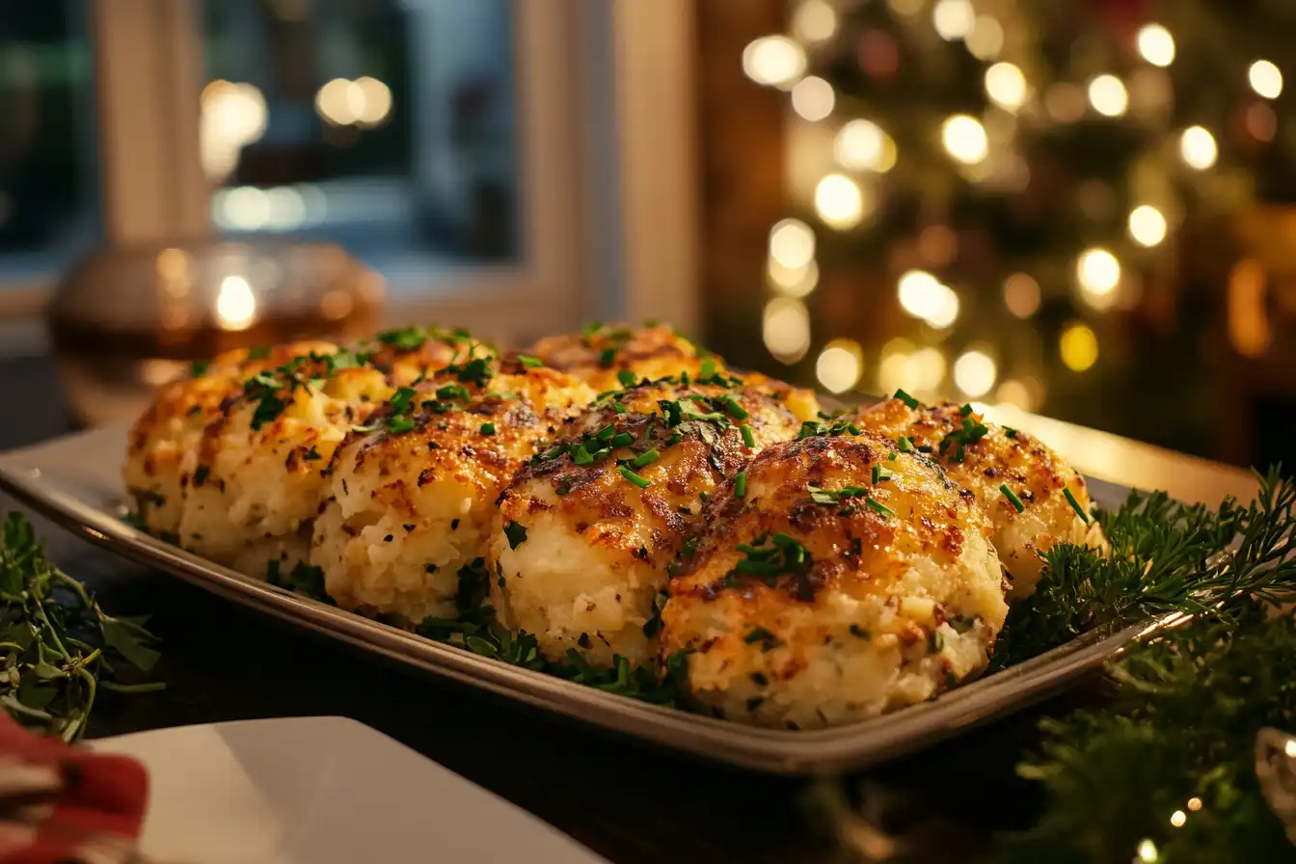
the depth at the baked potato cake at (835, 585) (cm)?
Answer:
48.4
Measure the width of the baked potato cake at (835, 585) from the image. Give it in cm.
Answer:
8.0
